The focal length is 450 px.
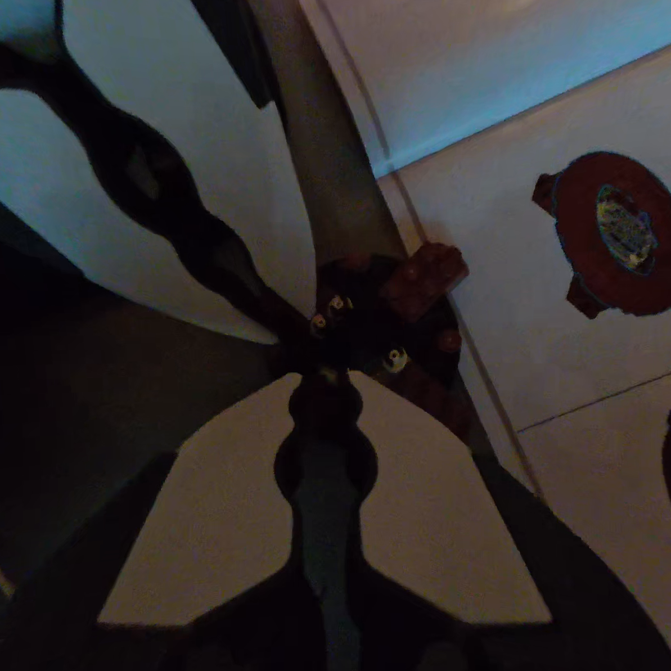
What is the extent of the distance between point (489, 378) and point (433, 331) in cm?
2.4

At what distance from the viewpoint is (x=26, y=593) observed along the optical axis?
0.061m

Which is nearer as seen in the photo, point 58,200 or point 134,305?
point 58,200

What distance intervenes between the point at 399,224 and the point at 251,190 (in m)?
0.067

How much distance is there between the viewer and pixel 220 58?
10.5cm

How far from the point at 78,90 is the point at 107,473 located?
117mm

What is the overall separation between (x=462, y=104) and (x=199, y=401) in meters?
0.139

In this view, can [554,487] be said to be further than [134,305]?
No

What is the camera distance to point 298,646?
13.2cm

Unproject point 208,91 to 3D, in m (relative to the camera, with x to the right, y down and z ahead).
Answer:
(-0.027, -0.050, 0.107)

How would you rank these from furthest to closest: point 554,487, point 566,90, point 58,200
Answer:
1. point 566,90
2. point 554,487
3. point 58,200

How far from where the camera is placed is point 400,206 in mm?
171

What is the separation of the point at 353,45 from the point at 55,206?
0.129m

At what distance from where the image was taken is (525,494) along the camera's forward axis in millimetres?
81

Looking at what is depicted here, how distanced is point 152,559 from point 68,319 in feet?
0.467

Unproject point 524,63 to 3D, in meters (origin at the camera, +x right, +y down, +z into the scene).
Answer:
(0.064, -0.089, 0.173)

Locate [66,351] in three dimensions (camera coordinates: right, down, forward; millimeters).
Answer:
(-105, 8, 176)

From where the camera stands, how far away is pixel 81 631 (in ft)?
0.182

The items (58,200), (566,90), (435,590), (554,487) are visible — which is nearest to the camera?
(435,590)

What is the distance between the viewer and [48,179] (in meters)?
0.112

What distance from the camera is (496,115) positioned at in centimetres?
17.4

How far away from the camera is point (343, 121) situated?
186 millimetres
